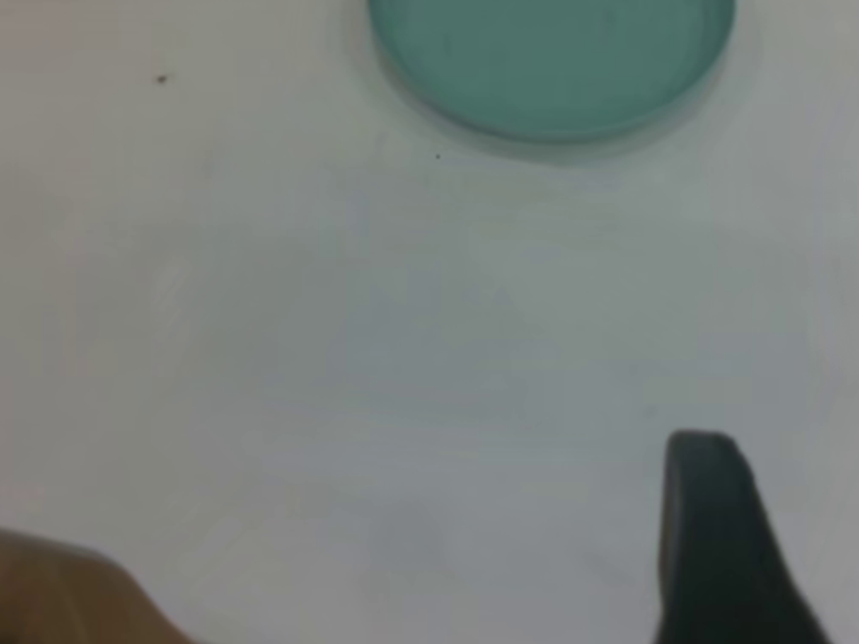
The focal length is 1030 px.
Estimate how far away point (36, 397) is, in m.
0.454
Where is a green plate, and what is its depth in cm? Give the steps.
Position in the image: (553, 0)
Edges: (368, 2), (733, 2)
Span in pixels = 733 - 368 = 365 px
True span: about 19.5 cm
Depth = focal length * true span / span in pixels = 1030 * 19.5 / 365 = 55.0 cm
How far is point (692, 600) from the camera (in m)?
0.088
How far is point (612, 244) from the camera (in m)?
0.498
